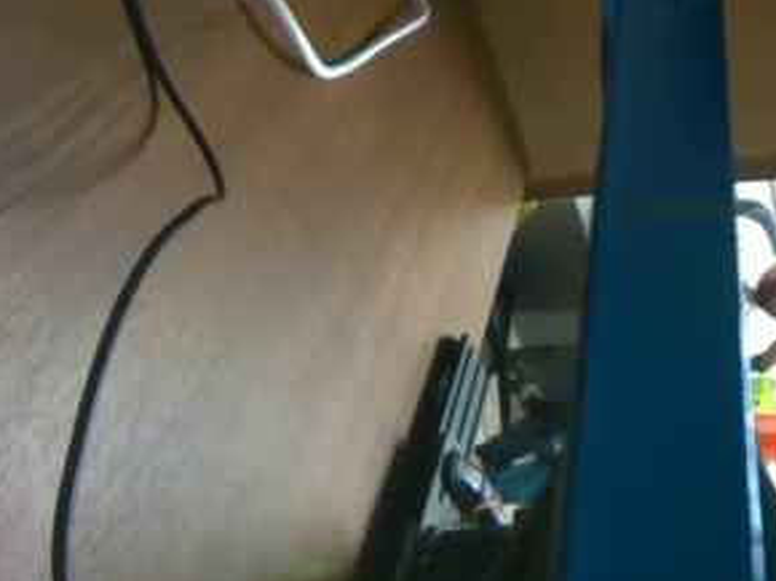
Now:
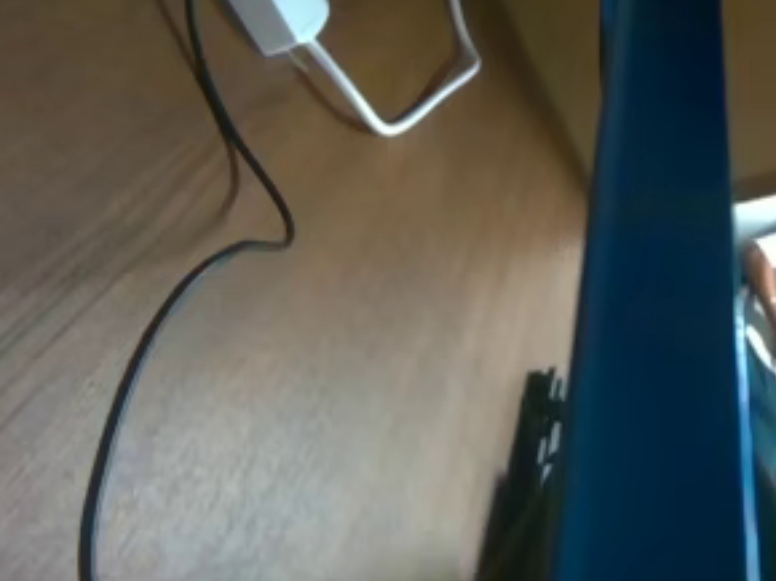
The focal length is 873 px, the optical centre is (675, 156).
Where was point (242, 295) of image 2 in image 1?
[151, 232]
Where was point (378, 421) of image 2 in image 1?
[281, 376]
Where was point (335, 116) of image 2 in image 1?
[273, 51]
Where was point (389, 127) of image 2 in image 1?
[328, 69]
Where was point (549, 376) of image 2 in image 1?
[461, 342]
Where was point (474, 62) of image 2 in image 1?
[423, 12]
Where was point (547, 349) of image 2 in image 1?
[463, 315]
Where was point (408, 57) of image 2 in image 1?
out of view
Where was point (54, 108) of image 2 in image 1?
out of view
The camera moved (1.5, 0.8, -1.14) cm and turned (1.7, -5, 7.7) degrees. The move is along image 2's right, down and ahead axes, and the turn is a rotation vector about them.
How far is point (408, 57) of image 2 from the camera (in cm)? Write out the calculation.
Match in image 1: out of view, so can't triangulate
Depth ≈ 68.2 cm
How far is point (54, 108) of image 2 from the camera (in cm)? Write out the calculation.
Match in image 1: out of view, so can't triangulate
Depth ≈ 36.3 cm
